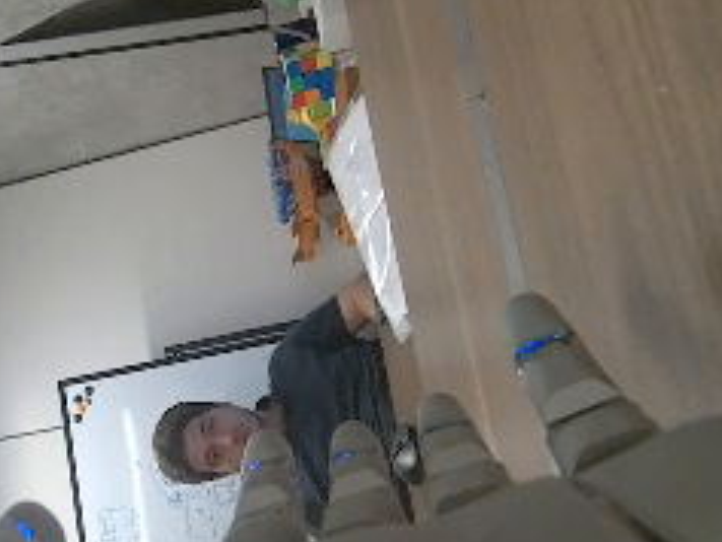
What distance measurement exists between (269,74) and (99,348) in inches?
42.11

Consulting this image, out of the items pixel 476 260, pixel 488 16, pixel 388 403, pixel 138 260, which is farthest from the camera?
pixel 138 260

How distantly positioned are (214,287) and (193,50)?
0.733 meters

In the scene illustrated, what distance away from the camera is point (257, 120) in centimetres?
246.8

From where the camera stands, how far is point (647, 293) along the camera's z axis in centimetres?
20.6

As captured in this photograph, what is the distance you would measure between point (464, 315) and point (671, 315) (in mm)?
195

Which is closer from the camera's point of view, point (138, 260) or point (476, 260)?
point (476, 260)

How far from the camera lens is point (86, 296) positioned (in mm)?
2270

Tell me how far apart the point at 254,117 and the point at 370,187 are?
1.786 metres

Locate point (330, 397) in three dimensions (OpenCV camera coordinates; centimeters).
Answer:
(-7.8, 26.9, 158.1)

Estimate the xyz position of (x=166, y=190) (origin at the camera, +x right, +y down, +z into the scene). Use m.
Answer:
(-0.702, -0.271, 2.380)

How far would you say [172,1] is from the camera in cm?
97.4

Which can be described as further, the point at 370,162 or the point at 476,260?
the point at 370,162

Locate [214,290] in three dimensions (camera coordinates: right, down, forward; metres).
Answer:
(-0.513, 0.061, 2.324)

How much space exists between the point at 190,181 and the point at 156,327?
0.500m

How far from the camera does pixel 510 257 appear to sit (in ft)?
0.998

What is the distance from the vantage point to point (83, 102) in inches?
79.11

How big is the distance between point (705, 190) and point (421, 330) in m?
0.342

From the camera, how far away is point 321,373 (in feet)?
5.291

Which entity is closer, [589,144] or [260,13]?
[589,144]

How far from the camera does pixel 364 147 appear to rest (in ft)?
2.543

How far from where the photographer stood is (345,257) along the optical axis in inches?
94.32

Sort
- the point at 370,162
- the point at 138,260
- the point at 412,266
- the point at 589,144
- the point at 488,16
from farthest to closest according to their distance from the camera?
the point at 138,260, the point at 370,162, the point at 412,266, the point at 488,16, the point at 589,144
